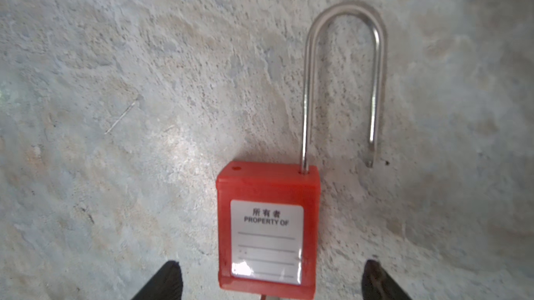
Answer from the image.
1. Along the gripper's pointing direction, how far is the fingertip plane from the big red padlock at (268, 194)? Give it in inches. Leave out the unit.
0.5
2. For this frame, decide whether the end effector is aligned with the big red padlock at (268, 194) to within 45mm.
Yep
